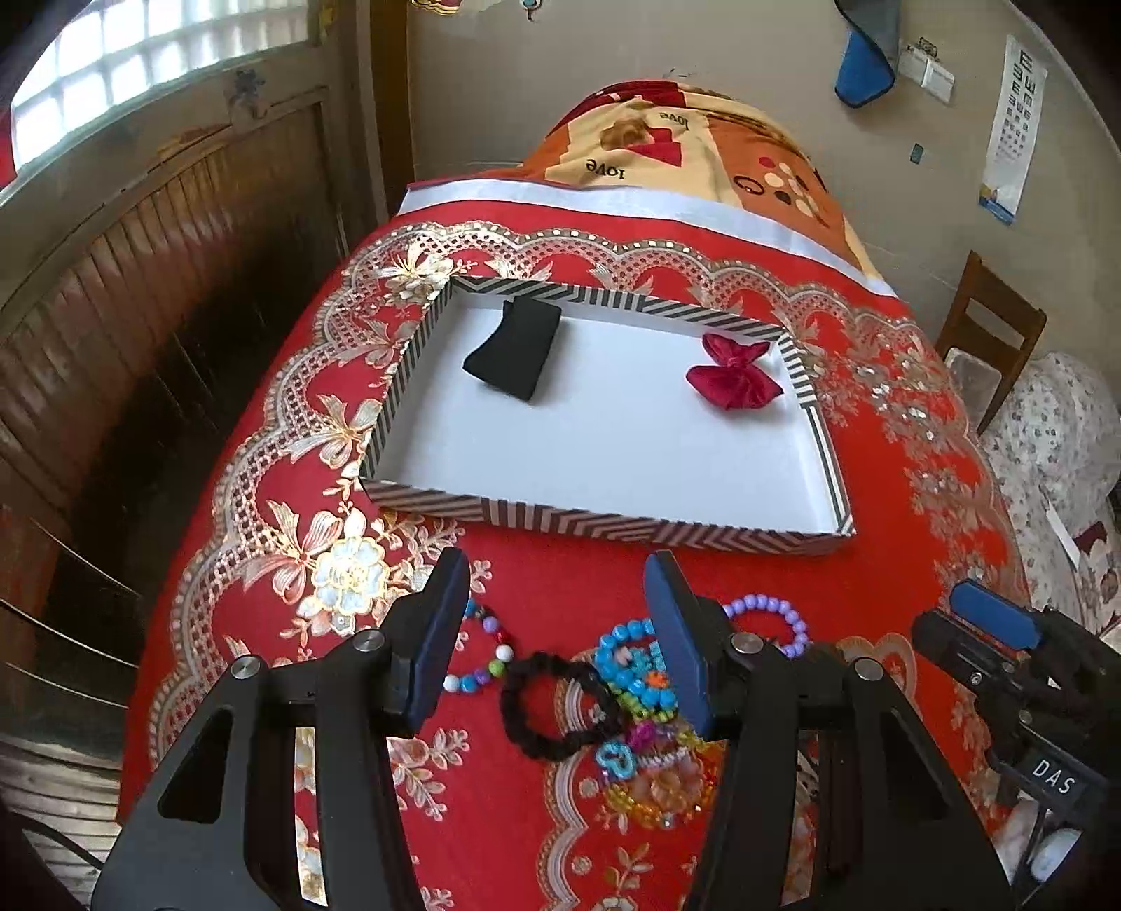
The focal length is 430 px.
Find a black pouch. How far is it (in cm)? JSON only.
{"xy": [514, 348], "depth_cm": 32.2}
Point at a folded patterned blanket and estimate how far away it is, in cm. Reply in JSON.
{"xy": [686, 155], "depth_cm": 47.2}
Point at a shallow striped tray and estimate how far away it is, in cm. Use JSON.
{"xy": [490, 509], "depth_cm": 24.4}
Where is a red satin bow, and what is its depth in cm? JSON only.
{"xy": [732, 381], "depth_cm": 33.2}
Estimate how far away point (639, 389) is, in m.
0.345
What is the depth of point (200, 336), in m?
0.343
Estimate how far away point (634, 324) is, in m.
0.390
